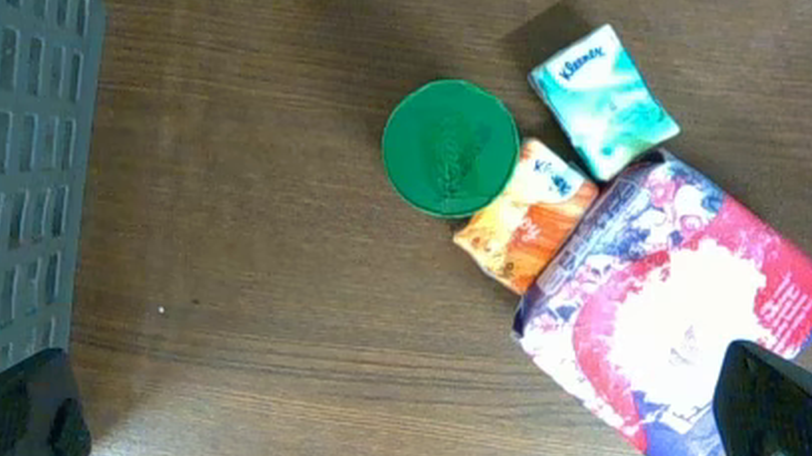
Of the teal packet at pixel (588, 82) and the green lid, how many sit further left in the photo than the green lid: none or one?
none
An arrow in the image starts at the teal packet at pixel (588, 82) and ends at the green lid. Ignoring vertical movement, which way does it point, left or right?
left
